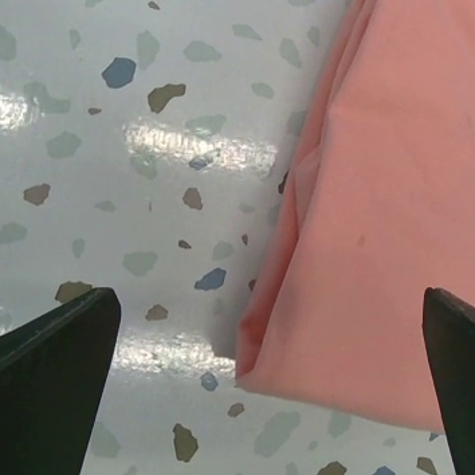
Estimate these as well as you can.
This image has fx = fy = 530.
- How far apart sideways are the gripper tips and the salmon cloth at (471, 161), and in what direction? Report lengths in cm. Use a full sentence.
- With respect to the gripper tips, the lateral displacement of the salmon cloth at (471, 161) is 9.9 cm to the right.
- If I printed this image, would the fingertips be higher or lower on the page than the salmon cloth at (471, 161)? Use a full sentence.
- In the image, the fingertips appear lower than the salmon cloth at (471, 161).
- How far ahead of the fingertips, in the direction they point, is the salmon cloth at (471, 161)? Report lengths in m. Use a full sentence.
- The forward offset of the salmon cloth at (471, 161) from the gripper's fingertips along the tool axis is 0.119 m.
